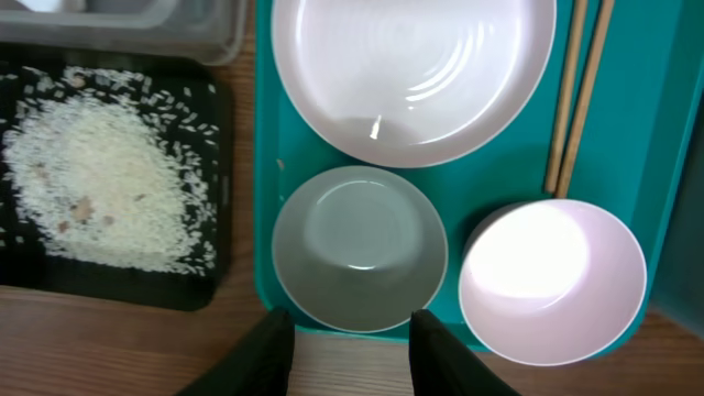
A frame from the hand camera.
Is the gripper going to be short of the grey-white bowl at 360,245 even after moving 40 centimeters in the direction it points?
No

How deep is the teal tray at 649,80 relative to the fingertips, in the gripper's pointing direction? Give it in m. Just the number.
0.19

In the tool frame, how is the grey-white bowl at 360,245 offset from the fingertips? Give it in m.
right by 0.01, then down by 0.09, then forward by 0.17

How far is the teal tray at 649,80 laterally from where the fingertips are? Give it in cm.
right by 21

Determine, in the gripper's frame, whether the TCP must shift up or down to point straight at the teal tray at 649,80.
up

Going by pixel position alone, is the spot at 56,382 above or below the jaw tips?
Below

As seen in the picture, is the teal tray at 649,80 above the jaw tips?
Yes

